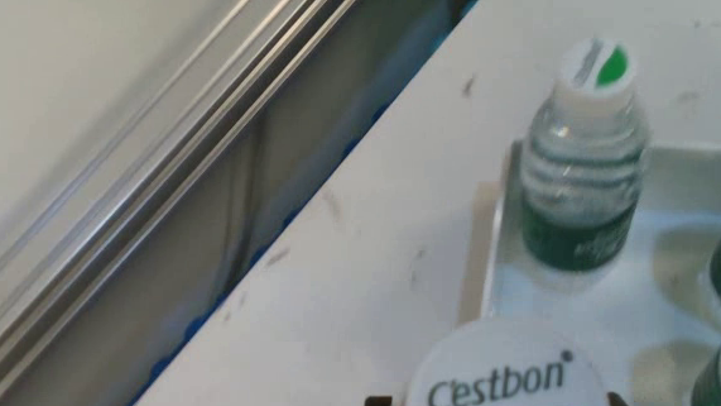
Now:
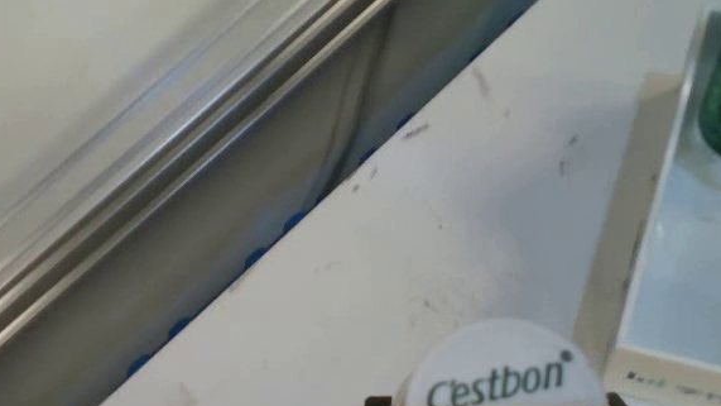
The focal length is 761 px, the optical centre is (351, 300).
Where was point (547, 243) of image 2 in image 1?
[407, 354]
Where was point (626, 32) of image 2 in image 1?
[458, 146]
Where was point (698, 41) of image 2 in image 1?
[505, 168]
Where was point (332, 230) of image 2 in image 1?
[209, 362]
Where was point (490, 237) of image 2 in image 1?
[355, 353]
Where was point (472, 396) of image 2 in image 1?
moved
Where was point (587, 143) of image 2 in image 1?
[433, 254]
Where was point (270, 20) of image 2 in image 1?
[135, 159]
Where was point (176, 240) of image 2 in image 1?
[79, 362]
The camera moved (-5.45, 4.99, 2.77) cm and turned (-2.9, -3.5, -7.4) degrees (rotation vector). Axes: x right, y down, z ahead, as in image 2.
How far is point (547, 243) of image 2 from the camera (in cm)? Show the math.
Same point in image 1: (407, 354)
Lens distortion: small
Corrected for the turn = (407, 354) rotated by (2.9, 3.5, 7.4) degrees = (449, 325)
Parallax in x = 449 - 547 = -98 px
Pixels from centre = 449 - 351 = 98 px
Depth = (focal length * move right - pixels from centre * move ahead) / parallax = (761 * (-5.45) - 98 * 2.77) / (-98) = (-4147.45 - 271.46) / (-98) = -4418.91 / (-98) = 45.1 cm
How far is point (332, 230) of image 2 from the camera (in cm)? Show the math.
Same point in image 1: (209, 362)
Lens distortion: small
Corrected for the turn = (209, 362) rotated by (2.9, 3.5, 7.4) degrees = (253, 307)
Parallax in x = 253 - 332 = -79 px
Pixels from centre = 253 - 351 = -98 px
Depth = (focal length * move right - pixels from centre * move ahead) / parallax = (761 * (-5.45) - (-98) * 2.77) / (-79) = (-4147.45 - (-271.46)) / (-79) = -3875.99 / (-79) = 49.1 cm
